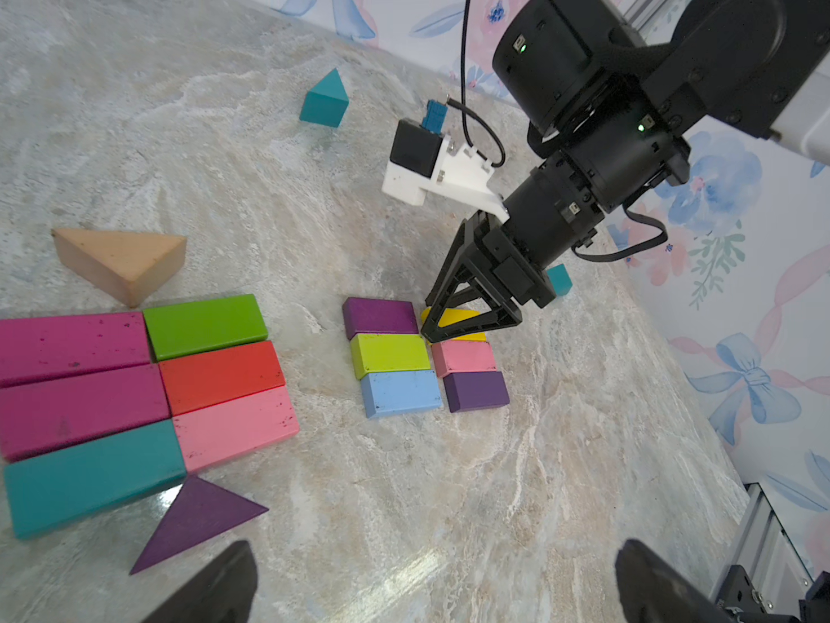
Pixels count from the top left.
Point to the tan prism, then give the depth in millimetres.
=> 121,259, 199 millimeters
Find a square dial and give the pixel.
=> not in the image
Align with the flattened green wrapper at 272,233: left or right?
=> not in this picture
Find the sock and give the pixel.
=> sock not found
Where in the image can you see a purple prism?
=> 192,520
